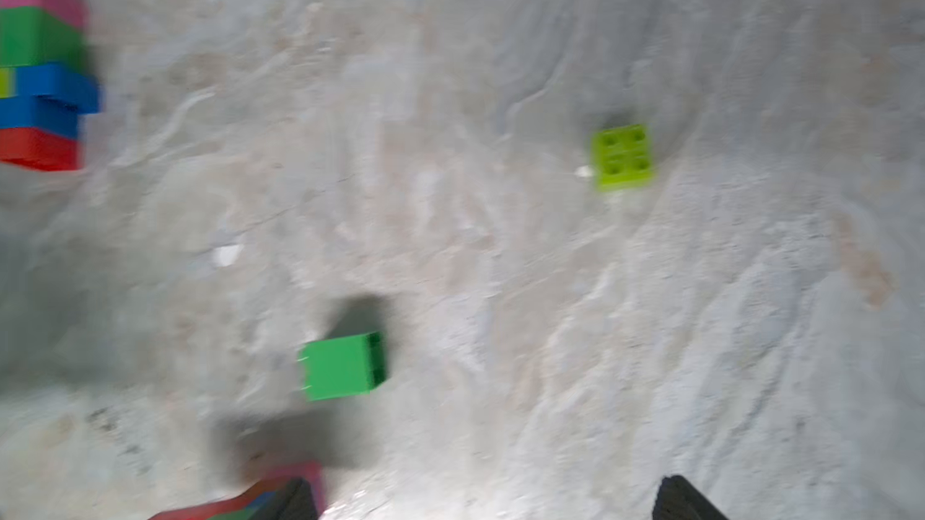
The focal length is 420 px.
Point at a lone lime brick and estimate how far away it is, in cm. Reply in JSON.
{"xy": [622, 157], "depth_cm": 25.0}
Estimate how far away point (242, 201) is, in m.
0.287
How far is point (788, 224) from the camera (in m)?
0.257
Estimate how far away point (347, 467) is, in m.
0.271
